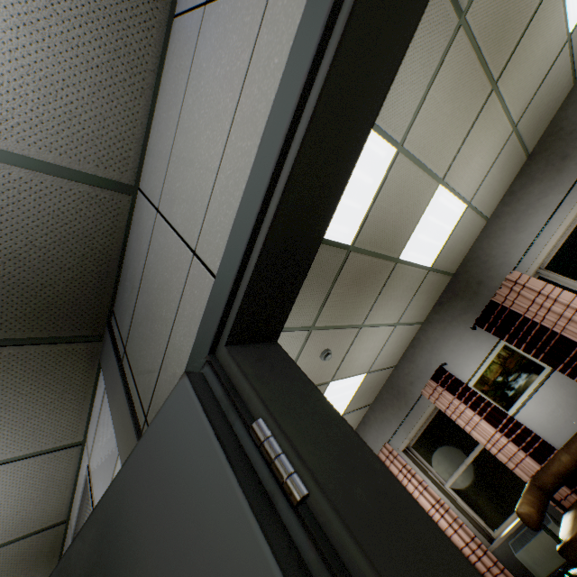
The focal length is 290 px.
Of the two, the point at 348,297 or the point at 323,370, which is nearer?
the point at 348,297

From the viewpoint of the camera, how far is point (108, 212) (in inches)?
62.0

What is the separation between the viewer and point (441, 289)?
5000 millimetres

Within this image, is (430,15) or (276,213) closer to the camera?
(276,213)

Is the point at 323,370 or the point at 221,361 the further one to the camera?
the point at 323,370

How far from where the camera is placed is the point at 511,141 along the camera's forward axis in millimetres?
3779

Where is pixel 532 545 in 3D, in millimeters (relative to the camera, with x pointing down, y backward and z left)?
(3511, -3936, -3327)

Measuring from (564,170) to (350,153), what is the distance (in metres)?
5.10

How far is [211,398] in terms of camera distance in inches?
29.4

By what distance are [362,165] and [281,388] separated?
2.26m

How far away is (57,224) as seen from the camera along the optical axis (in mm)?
1471

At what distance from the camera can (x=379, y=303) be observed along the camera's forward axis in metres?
3.92

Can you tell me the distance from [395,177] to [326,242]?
3.09ft

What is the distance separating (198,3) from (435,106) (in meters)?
2.33

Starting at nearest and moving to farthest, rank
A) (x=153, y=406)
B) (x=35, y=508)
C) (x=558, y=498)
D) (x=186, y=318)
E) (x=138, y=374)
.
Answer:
1. (x=186, y=318)
2. (x=153, y=406)
3. (x=138, y=374)
4. (x=35, y=508)
5. (x=558, y=498)

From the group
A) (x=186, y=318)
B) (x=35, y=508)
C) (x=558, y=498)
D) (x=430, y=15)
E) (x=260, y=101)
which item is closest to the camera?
(x=260, y=101)

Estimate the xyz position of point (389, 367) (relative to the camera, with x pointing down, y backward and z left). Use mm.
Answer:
(1503, -5496, -1915)

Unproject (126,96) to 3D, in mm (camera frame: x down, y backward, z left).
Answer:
(-916, -1379, 773)

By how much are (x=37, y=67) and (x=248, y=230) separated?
1.27 meters

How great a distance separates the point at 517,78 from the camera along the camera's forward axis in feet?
10.3

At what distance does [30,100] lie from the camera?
3.97 feet

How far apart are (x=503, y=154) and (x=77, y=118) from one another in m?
4.69

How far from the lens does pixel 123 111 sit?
4.58 ft
